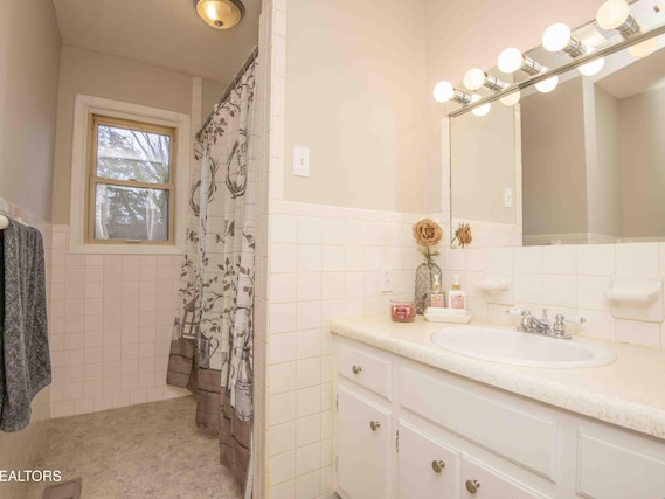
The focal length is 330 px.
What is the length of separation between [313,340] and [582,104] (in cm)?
134

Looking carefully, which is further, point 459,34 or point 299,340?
point 459,34

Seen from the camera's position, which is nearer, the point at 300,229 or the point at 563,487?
the point at 563,487

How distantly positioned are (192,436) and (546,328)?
79.8 inches

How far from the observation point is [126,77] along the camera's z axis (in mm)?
2495

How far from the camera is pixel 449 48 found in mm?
1615

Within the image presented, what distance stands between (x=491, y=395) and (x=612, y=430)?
23cm

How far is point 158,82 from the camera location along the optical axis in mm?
2601

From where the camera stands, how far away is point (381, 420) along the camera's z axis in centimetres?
111

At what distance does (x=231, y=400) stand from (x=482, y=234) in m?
1.38

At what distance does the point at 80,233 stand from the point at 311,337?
2.06 meters

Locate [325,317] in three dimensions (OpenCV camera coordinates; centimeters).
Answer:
(-3, 28, 135)

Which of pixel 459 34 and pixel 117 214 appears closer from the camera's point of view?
pixel 459 34

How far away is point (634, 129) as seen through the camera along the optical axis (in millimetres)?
1061

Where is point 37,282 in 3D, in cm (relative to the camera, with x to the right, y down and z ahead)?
(-120, 13, 132)

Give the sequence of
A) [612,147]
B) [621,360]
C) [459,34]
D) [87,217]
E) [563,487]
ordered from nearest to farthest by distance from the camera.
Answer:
[563,487]
[621,360]
[612,147]
[459,34]
[87,217]

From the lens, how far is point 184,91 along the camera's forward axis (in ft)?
8.87

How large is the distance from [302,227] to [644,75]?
4.06 ft

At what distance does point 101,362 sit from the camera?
2358mm

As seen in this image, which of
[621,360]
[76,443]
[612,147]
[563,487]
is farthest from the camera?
[76,443]

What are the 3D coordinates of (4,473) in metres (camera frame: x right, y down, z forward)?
(-1.19, 0.81, 1.16)

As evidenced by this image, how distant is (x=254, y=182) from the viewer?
1.42 meters

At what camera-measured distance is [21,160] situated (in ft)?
4.73
